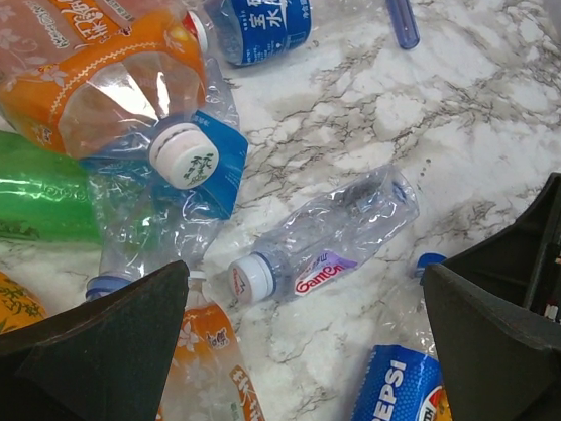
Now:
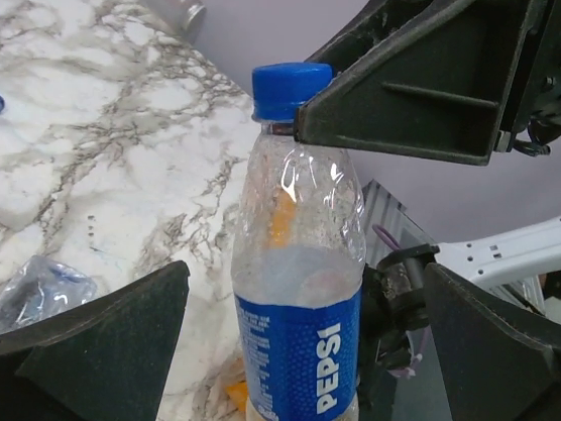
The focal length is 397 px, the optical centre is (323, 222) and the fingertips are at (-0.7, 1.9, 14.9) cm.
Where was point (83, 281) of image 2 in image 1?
[412, 204]
